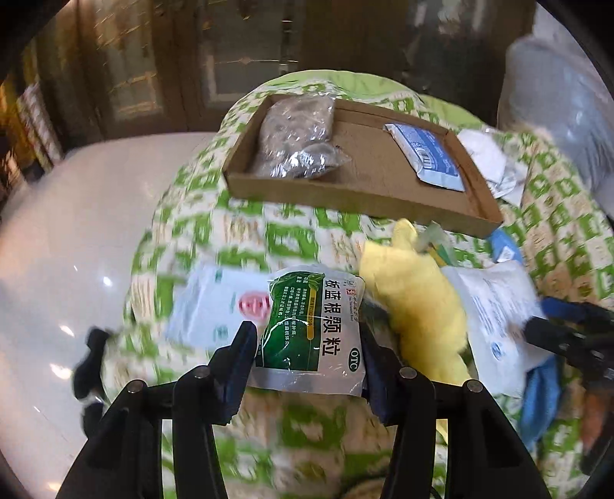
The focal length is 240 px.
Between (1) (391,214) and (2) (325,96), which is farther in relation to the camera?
(2) (325,96)

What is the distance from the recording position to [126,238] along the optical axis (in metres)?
0.73

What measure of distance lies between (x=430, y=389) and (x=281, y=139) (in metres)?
0.25

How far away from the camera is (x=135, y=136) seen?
1.14 m

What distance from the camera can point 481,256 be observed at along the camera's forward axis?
0.22 m

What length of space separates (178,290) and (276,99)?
1.018 ft

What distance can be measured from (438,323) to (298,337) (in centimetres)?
10.0

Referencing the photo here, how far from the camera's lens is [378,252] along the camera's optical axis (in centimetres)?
16.9

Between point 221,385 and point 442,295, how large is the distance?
0.468ft

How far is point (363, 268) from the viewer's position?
0.17 meters

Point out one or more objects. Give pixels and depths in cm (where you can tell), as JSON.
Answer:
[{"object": "shallow cardboard tray", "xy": [345, 196], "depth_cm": 20.3}, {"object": "glossy white floor", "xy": [58, 250]}, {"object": "blue packet", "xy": [426, 154], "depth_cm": 25.3}]

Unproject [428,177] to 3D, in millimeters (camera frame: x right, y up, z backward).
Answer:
(155, 108, -250)

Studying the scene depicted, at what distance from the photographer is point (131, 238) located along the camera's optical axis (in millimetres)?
727

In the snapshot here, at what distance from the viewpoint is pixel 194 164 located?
0.31 meters

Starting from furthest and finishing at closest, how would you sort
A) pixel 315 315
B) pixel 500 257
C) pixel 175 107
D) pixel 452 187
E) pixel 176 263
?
pixel 175 107, pixel 452 187, pixel 500 257, pixel 176 263, pixel 315 315

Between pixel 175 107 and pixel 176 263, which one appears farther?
pixel 175 107

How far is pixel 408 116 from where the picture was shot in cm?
29.3

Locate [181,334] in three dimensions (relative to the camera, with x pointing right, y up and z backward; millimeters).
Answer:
(-82, -47, -138)
